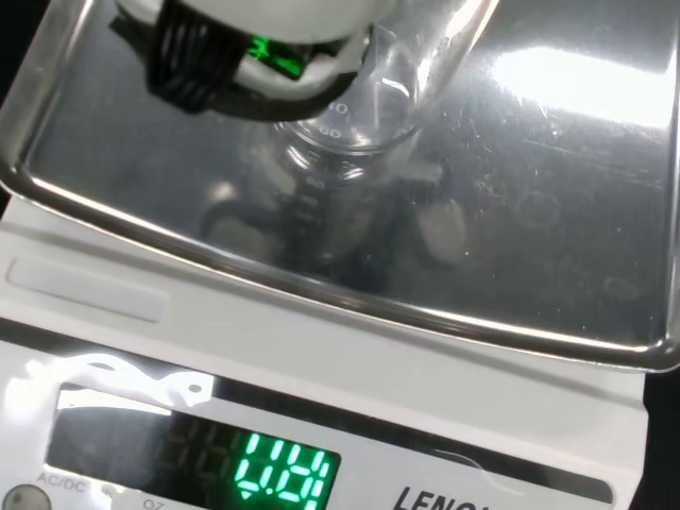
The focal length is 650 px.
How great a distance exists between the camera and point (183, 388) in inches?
6.94

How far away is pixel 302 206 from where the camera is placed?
17.5 centimetres

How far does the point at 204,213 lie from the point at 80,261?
3.7 cm

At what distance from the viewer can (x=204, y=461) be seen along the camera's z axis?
0.179 meters

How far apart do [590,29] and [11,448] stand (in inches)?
8.18

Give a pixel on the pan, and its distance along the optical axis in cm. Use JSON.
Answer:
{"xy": [553, 211], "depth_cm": 18.5}

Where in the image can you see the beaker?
(361,111)

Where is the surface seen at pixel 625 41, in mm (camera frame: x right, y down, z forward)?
(88, -67, 204)

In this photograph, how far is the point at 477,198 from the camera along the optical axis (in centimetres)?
18.4

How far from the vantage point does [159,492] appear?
179mm

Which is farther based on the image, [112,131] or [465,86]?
[465,86]

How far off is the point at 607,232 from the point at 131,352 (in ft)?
0.444

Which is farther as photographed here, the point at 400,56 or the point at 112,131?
the point at 400,56

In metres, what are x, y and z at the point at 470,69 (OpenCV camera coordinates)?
(0.038, -0.056, 0.196)

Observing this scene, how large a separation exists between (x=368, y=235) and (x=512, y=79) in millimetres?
68

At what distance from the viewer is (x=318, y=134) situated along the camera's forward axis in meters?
0.182

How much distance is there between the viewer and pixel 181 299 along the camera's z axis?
177 mm

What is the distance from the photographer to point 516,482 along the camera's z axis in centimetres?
18.4
